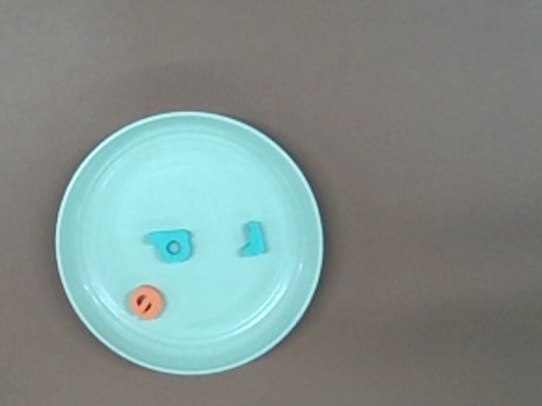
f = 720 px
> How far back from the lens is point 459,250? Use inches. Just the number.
22.4
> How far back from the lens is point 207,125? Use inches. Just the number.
20.9
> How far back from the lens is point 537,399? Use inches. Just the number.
23.2
